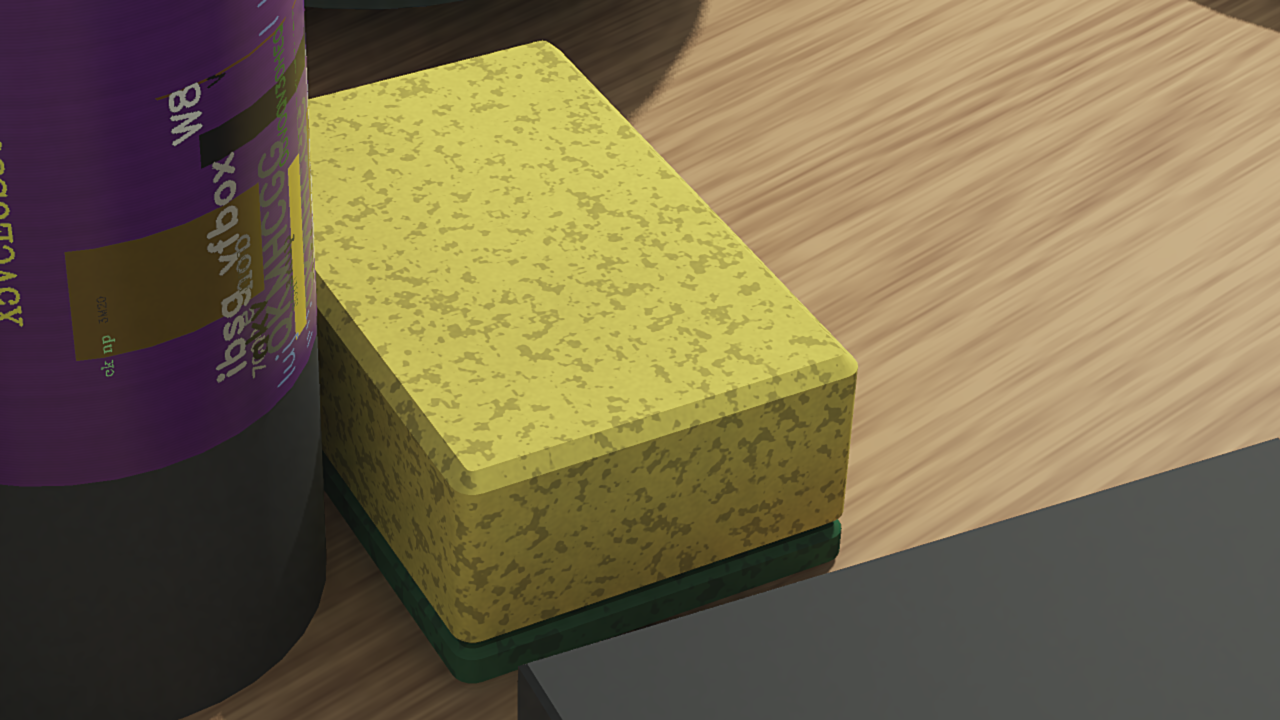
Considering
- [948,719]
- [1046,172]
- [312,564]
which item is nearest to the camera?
[948,719]

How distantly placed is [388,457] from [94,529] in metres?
0.043

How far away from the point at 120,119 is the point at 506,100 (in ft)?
0.364

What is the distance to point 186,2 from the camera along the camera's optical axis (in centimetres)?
30.3

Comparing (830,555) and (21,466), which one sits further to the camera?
(830,555)

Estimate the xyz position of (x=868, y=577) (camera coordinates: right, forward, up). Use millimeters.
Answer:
(27, 347, -26)

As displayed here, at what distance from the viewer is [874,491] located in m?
0.398

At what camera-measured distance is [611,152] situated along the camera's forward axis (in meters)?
0.401

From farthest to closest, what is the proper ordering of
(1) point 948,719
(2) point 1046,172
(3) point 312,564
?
(2) point 1046,172 → (3) point 312,564 → (1) point 948,719

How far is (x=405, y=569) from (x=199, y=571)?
1.35 inches

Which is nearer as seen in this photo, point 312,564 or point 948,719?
point 948,719

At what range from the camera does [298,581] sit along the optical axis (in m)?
0.366

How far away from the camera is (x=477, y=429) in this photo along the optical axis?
353mm

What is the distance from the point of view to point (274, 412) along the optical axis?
0.346 m

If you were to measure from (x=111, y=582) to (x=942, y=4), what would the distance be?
213 millimetres

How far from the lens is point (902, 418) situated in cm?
41.1

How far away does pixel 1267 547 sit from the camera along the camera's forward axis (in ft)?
1.159

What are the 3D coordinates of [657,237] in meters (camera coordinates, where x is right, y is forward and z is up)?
(0.002, 0.385, 0.016)

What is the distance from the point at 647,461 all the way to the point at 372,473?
0.038 meters

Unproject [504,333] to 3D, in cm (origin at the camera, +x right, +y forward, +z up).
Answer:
(-1.7, 36.8, 0.3)

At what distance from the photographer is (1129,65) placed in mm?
487

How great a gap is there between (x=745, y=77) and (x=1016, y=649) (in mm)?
165

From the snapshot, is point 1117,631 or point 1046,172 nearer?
point 1117,631
